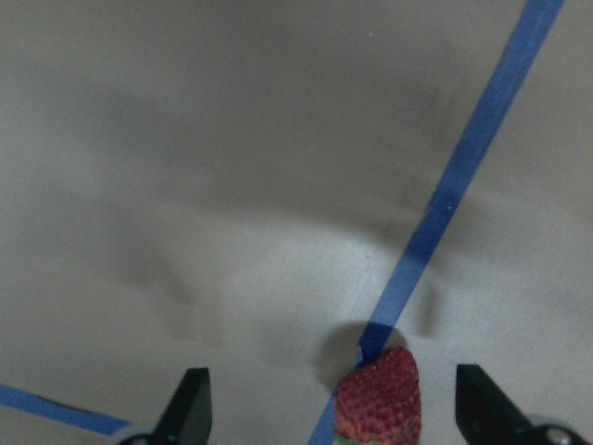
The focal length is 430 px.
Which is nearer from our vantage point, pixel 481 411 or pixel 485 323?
pixel 481 411

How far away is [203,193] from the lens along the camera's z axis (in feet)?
0.47

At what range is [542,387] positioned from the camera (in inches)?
6.71

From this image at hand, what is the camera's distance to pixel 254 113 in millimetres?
134

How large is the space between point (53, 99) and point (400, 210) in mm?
116

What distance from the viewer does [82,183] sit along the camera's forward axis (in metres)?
0.14

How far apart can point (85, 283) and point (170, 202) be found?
4.4cm

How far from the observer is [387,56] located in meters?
0.13

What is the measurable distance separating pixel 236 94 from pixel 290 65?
1.8 cm

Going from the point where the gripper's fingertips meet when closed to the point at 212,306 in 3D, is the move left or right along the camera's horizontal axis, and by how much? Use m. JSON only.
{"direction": "left", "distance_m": 0.043}

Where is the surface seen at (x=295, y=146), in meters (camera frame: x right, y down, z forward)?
(-0.001, -0.025, 0.137)

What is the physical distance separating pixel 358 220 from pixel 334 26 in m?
0.06

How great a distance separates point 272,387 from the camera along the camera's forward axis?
16.9cm

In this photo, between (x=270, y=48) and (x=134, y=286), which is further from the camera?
(x=134, y=286)

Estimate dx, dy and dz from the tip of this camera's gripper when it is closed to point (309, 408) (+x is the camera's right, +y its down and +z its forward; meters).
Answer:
(-0.008, 0.016, 0.013)

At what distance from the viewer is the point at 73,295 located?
0.15 meters

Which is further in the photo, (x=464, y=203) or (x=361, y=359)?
(x=361, y=359)

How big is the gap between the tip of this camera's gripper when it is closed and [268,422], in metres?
0.04

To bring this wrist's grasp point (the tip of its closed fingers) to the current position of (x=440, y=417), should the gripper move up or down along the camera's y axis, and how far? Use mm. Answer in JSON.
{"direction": "down", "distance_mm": 21}

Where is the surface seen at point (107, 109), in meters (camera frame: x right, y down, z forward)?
(-0.059, -0.035, 0.133)

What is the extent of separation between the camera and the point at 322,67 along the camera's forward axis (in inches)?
5.09

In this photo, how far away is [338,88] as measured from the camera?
131 millimetres

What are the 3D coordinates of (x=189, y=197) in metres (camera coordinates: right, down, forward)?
(-0.036, -0.009, 0.143)

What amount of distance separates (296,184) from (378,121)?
33 millimetres

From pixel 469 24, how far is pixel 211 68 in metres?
0.08
